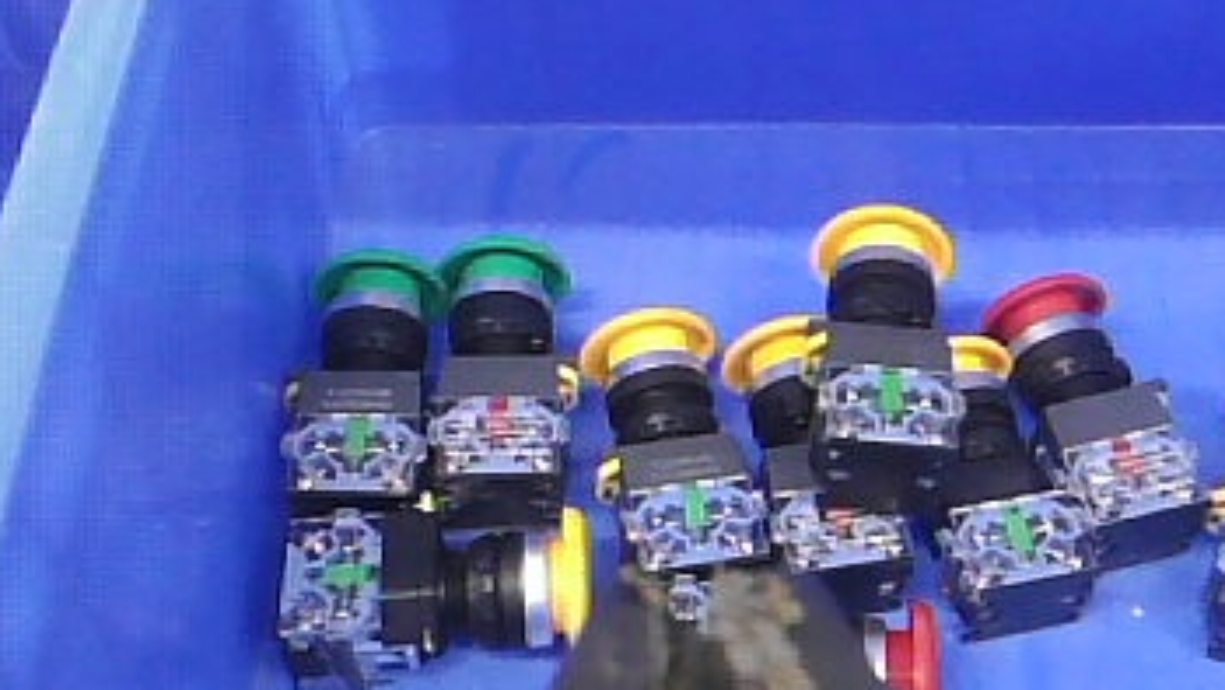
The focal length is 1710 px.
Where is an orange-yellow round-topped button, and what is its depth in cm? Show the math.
Location: (862, 225)
Edge pixels: (813, 241), (953, 241)
Span in pixels = 953 − 813 = 140 px
True span ≈ 3.8 cm
Depth = focal length × true span / span in pixels = 1710 × 3.8 / 140 = 46.4 cm
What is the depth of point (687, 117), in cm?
55.5
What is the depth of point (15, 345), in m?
0.299
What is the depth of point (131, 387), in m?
0.342
